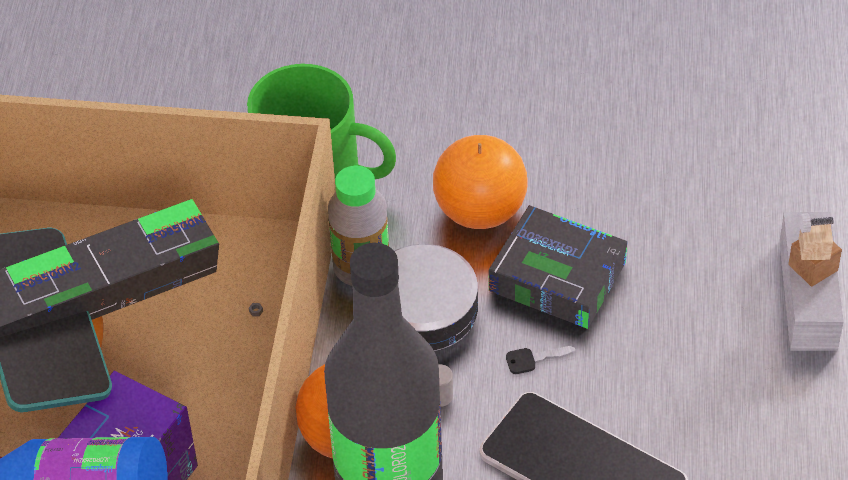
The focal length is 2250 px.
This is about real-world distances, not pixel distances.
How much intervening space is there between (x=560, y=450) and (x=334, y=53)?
1.492 ft

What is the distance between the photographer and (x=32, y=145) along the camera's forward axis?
1.78 metres

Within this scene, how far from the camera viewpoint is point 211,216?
1.82 meters

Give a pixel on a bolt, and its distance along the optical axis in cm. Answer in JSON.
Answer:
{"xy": [809, 222], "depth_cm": 167.3}

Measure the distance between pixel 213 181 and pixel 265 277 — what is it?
0.09 meters

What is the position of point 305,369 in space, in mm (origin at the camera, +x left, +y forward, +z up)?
(90, 1699, -98)

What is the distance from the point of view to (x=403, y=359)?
4.758 ft

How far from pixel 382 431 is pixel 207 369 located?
0.28 metres

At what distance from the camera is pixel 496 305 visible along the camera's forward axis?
1754mm

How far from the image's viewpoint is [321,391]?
1.63 meters

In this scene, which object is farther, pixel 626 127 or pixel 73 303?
pixel 626 127

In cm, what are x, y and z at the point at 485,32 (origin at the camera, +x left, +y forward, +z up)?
(-5.3, 194.3, 17.9)

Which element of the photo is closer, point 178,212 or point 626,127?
point 178,212

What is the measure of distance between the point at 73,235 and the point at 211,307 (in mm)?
138

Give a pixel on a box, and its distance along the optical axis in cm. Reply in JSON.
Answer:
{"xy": [557, 266], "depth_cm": 174.1}

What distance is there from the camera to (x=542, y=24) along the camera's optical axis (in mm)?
1948

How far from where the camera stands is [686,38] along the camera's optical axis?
1.93 m

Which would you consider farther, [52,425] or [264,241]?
[264,241]

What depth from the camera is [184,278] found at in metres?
1.68
